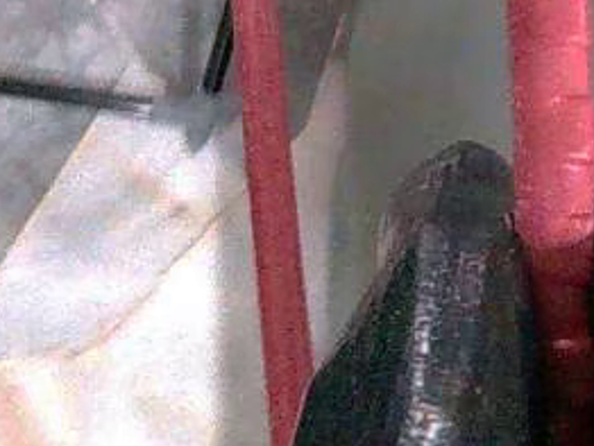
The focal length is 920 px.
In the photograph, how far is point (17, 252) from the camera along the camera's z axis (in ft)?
2.686

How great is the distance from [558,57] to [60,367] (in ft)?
2.494

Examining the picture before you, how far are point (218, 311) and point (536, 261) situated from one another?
0.782 metres

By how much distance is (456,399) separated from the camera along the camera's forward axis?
61 mm

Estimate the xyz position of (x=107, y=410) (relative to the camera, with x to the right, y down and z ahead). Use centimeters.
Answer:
(-14.6, 14.7, 79.2)

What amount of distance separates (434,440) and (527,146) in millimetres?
27

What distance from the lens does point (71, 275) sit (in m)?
0.824

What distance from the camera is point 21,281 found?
2.663 ft

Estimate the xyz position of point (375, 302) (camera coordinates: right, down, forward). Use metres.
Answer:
(0.006, 0.006, 0.070)

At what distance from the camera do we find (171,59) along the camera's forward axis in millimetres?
926

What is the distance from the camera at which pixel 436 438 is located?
6.0 centimetres

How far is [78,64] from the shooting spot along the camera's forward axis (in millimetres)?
896

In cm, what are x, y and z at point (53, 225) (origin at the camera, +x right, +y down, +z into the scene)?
(-20.3, -0.1, 83.6)

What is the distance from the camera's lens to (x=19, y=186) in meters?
0.840

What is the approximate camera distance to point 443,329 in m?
0.065
